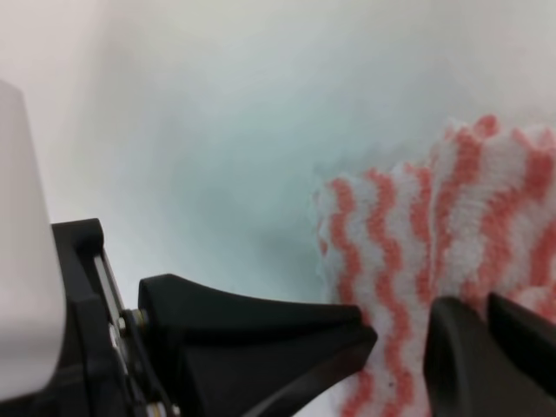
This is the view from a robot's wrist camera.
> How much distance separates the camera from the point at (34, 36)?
Estimated at 29.9 centimetres.
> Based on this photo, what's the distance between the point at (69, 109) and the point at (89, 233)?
Straight line: 13.9 centimetres.
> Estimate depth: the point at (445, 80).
That's 18.2 centimetres.
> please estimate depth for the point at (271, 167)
21.1 centimetres, roughly.
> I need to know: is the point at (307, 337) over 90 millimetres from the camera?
Yep.
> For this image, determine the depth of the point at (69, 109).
Around 27.6 centimetres.
